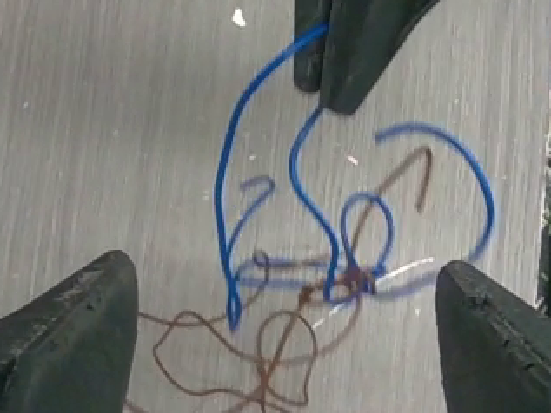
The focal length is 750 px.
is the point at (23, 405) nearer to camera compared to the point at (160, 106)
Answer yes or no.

Yes

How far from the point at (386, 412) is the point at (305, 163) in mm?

147

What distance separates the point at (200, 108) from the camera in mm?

432

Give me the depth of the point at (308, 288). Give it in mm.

425

